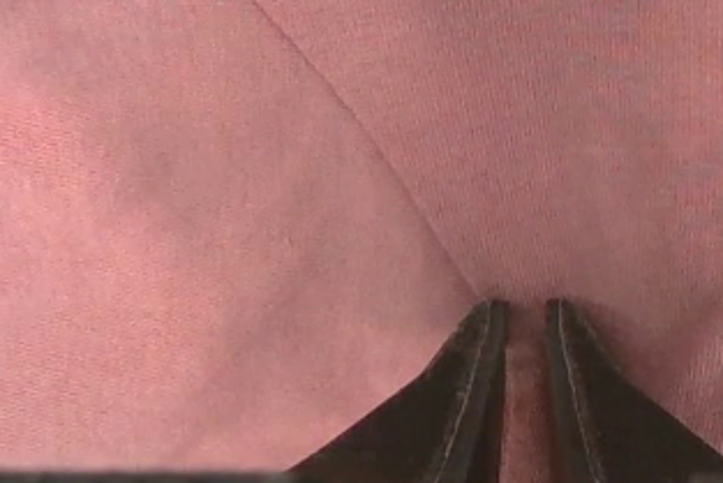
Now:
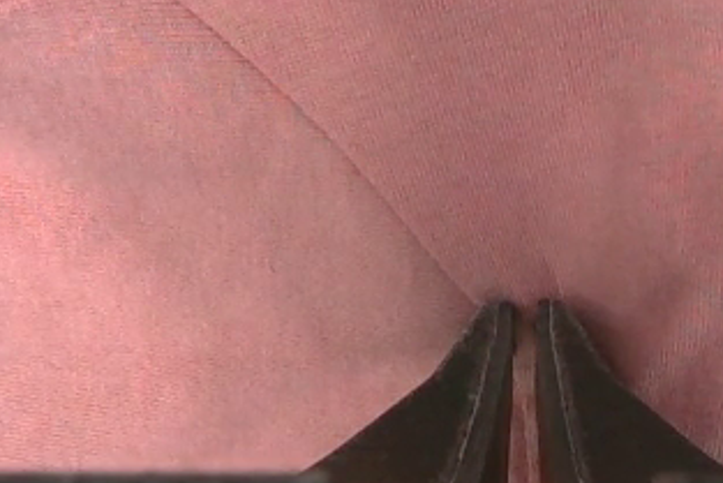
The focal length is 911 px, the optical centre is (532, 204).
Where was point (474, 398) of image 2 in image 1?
on the gripper
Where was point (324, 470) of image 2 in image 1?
on the gripper
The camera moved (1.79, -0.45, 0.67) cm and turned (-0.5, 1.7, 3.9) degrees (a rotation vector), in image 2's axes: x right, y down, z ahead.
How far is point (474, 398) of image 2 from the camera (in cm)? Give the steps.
Match in image 1: it moves with the camera, so can't triangulate
Depth by eye ≈ 10.0 cm
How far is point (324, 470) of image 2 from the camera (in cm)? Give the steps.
Match in image 1: it moves with the camera, so can't triangulate
Depth by eye ≈ 8.1 cm
